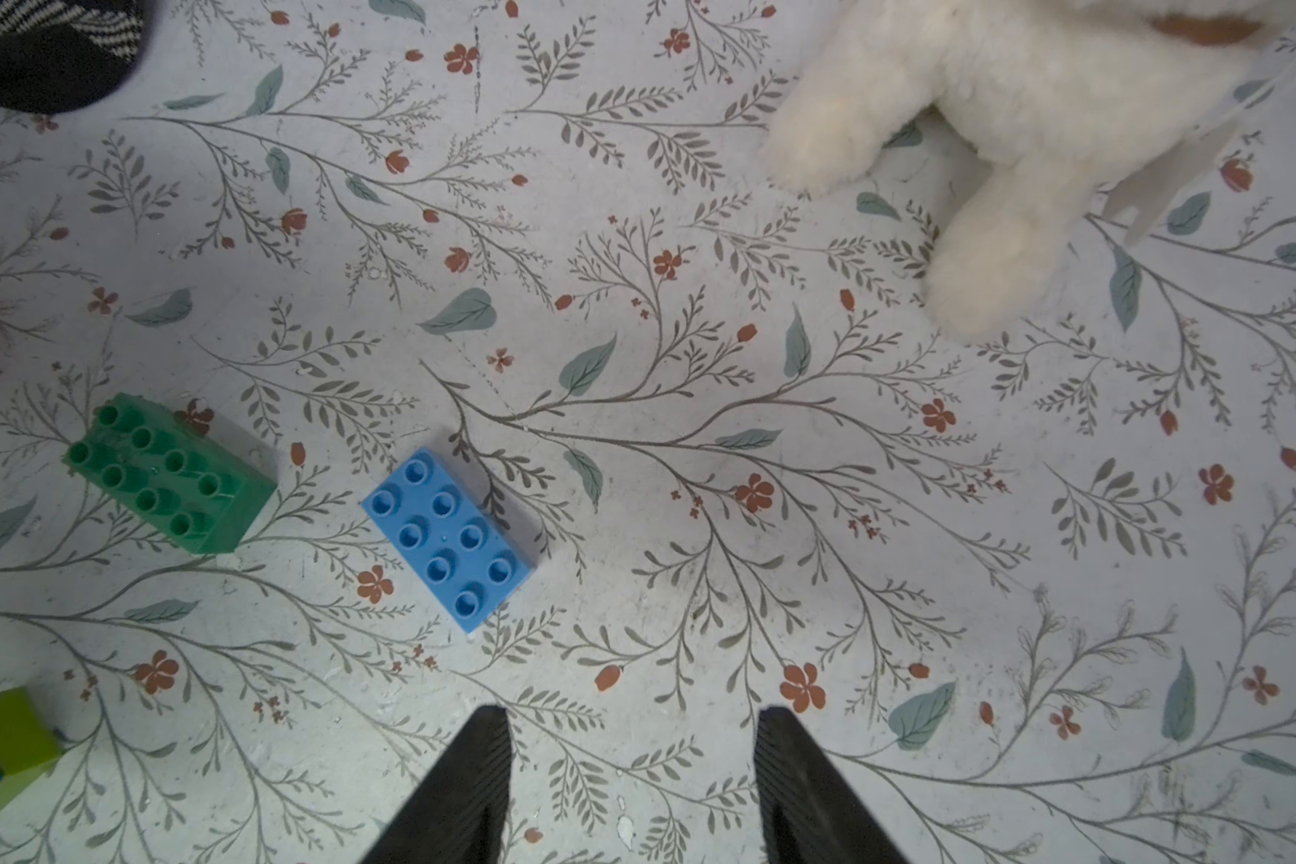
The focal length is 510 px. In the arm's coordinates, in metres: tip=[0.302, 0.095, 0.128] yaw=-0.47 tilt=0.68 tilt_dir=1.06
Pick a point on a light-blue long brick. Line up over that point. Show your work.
Light-blue long brick: pixel (453, 538)
Going straight down, the gripper lands at: (625, 644)
Gap right in the picture: about -0.067 m
Gap up in the picture: about 0.039 m
Picture right, in the arm's axes = (cos(yaw), sin(yaw)) = (cos(-0.47), sin(-0.47)) = (0.892, -0.453)
Picture up, in the arm's axes = (-sin(yaw), cos(yaw)) = (0.453, 0.892)
Move = gap right * picture right + gap up * picture up = -0.067 * (0.892, -0.453) + 0.039 * (0.453, 0.892) = (-0.042, 0.065) m
New position = tip + move = (0.302, 0.095) + (-0.042, 0.065) = (0.260, 0.160) m
Length of the move = sqrt((-0.042)^2 + 0.065^2) = 0.077 m
Lined up before the move (within 0.02 m)? 0.077 >= 0.02, so no
